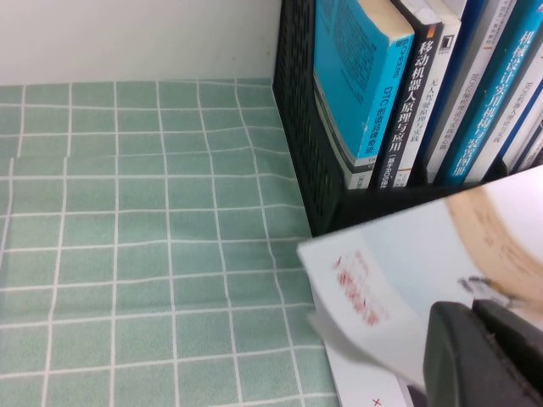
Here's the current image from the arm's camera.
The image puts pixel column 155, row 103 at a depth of 62.9 centimeters.
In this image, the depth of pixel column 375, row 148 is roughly 41.2 centimeters.
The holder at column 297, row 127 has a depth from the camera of 57.4 centimeters.
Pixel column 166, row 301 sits 45.4 centimeters from the camera.
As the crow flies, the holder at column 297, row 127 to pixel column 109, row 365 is 31.1 centimeters.
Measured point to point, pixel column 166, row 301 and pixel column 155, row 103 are 27.6 centimeters apart.
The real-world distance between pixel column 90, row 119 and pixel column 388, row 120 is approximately 36.0 centimeters.
